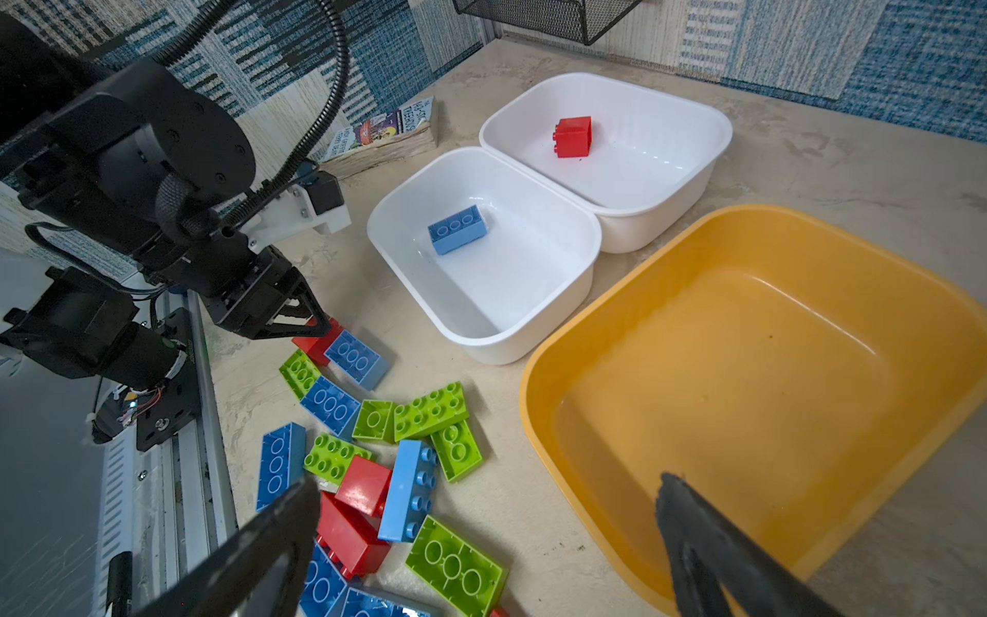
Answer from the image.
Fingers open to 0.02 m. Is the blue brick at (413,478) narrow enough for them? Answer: No.
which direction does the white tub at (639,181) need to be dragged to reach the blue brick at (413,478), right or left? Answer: Left.
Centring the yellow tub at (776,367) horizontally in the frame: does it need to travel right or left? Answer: Left.
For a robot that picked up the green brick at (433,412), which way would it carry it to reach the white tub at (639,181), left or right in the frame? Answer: Right.
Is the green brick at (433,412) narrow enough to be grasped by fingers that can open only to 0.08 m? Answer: Yes.
